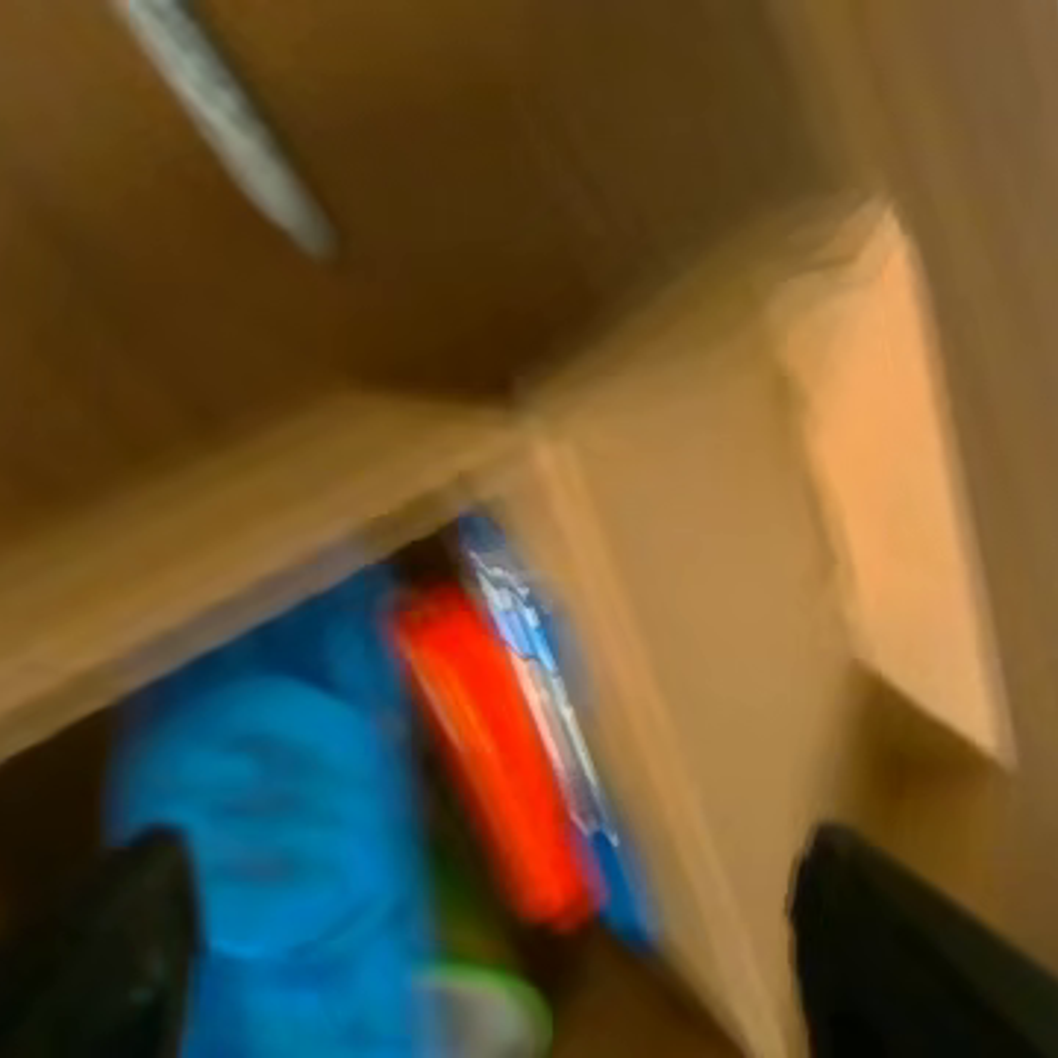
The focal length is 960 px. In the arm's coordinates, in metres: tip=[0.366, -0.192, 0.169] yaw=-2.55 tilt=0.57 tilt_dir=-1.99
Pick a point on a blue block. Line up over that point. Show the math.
Blue block: pixel (271, 809)
Spot straight below the gripper: (226, 605)
Gap right in the image ≈ 0.003 m
Gap up in the image ≈ -0.038 m
Image right, in the arm's axes = (cos(yaw), sin(yaw)) = (cos(-2.55), sin(-2.55)) = (-0.830, -0.558)
Image up, in the arm's axes = (-sin(yaw), cos(yaw)) = (0.558, -0.830)
Move = gap right × image right + gap up × image up = 0.003 × (-0.830, -0.558) + (-0.038) × (0.558, -0.830) = (-0.024, 0.030) m
New position = tip + move = (0.366, -0.192) + (-0.024, 0.030) = (0.342, -0.162) m
Distance to move = √((-0.024)² + 0.030²) = 0.038 m
Lined up to begin with (within 0.02 m)? 0.038 ≥ 0.02, so no
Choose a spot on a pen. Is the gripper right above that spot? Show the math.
Pen: pixel (227, 124)
Spot straight below the gripper: (226, 605)
Gap right in the image ≈ 0.015 m
Gap up in the image ≈ 0.109 m
Image right, in the arm's axes = (cos(yaw), sin(yaw)) = (cos(-2.55), sin(-2.55)) = (-0.830, -0.558)
Image up, in the arm's axes = (-sin(yaw), cos(yaw)) = (0.558, -0.830)
Move = gap right × image right + gap up × image up = 0.015 × (-0.830, -0.558) + 0.109 × (0.558, -0.830) = (0.048, -0.099) m
New position = tip + move = (0.366, -0.192) + (0.048, -0.099) = (0.414, -0.291) m
Distance to move = √(0.048² + (-0.099)²) = 0.110 m
Lined up (within 0.02 m)? 0.110 ≥ 0.02, so no
